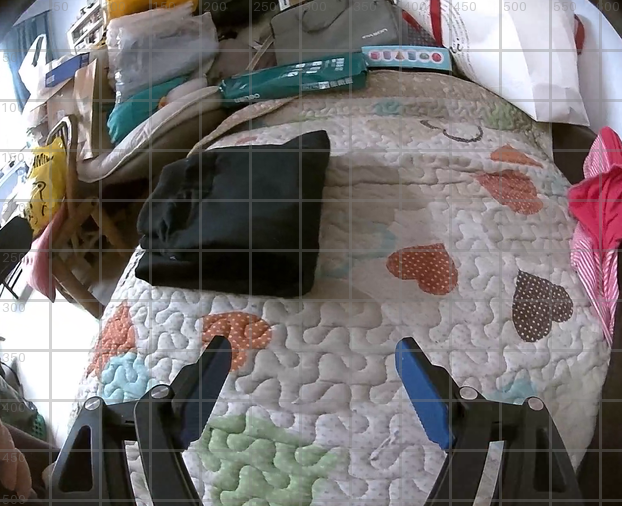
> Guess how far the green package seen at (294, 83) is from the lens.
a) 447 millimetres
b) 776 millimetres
a) 447 millimetres
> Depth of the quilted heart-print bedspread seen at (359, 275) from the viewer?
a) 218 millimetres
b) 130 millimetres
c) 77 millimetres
a) 218 millimetres
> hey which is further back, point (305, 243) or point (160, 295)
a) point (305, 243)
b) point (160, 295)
b) point (160, 295)
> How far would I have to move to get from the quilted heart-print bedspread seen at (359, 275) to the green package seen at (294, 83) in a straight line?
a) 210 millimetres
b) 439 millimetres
b) 439 millimetres
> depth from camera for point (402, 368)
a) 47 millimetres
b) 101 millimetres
b) 101 millimetres
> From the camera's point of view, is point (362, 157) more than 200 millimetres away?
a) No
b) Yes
b) Yes
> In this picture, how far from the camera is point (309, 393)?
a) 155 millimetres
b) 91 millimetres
a) 155 millimetres
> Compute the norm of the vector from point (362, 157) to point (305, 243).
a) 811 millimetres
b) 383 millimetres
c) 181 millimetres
c) 181 millimetres
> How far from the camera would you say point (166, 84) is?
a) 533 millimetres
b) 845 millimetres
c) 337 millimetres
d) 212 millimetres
a) 533 millimetres
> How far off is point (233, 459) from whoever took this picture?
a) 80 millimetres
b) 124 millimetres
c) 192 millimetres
b) 124 millimetres
